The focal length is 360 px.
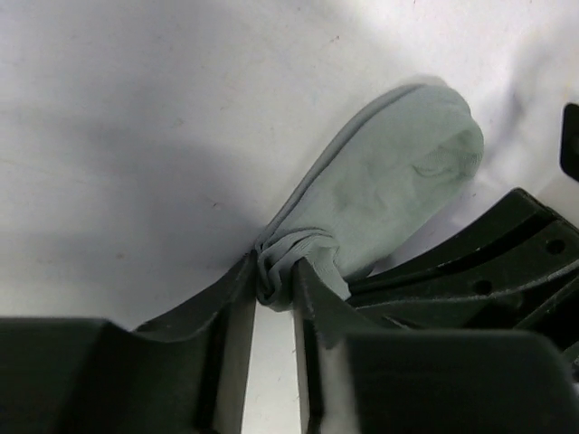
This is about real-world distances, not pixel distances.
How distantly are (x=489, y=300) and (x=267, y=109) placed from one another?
0.127 meters

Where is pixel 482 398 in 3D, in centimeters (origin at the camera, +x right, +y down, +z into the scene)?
(1.7, 1.5, 3.0)

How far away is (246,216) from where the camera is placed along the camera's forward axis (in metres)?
0.139

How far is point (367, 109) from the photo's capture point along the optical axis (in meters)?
0.147

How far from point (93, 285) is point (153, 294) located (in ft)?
0.072

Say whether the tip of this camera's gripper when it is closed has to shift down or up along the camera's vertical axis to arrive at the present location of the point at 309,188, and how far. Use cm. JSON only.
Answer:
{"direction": "up", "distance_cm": 3.0}

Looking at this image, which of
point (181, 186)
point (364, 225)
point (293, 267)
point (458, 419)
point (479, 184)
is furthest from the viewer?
point (479, 184)

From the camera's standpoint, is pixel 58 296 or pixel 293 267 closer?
pixel 58 296

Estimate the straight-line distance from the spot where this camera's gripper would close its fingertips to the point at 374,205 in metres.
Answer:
0.057

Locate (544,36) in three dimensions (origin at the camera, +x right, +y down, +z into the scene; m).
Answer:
(0.141, -0.101, 0.193)

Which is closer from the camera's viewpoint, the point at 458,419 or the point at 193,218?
the point at 458,419

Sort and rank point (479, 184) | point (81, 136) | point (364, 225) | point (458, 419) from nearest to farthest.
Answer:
point (458, 419) < point (81, 136) < point (364, 225) < point (479, 184)

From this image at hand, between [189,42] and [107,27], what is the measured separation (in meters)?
0.021

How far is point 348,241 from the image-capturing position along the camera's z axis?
0.172 metres

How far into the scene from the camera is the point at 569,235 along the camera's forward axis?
148 mm

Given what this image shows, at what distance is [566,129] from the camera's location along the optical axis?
17.6 cm

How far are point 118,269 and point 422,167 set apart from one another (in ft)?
0.463

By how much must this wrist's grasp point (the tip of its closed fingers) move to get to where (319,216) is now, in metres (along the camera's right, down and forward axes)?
(0.020, -0.019, 0.006)

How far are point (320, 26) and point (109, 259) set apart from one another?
10.4 cm

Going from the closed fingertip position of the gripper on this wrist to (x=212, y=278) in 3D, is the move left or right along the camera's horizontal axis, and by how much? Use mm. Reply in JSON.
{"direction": "left", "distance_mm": 18}

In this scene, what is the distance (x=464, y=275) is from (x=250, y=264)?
0.331 ft

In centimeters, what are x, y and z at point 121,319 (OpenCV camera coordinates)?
(-6.2, 3.7, 13.1)

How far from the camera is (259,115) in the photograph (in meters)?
0.120

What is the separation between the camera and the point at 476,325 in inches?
6.50

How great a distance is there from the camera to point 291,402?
0.798 feet

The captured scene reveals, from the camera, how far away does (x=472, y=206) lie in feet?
0.814
